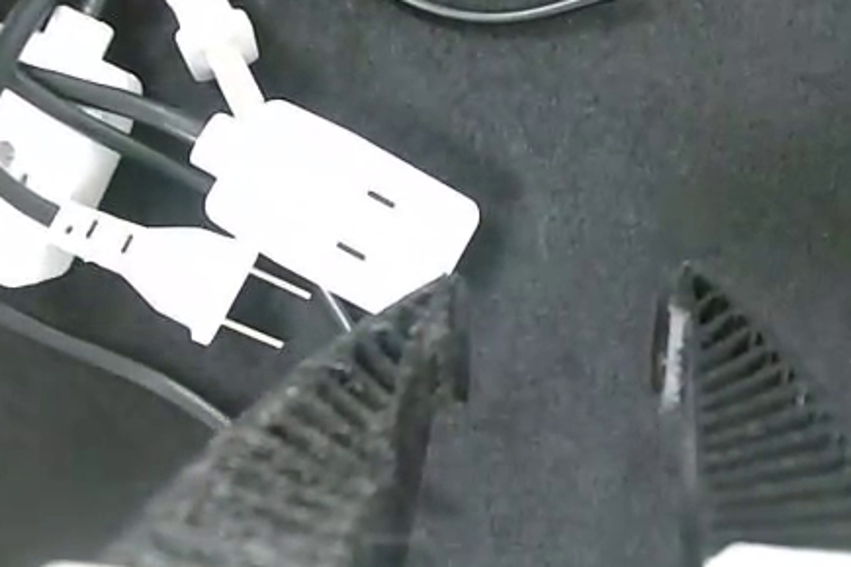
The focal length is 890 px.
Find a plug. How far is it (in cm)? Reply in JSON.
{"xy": [190, 272], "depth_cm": 18.3}
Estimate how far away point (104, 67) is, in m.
0.183
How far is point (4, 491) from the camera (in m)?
0.198
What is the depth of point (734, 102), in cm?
19.6
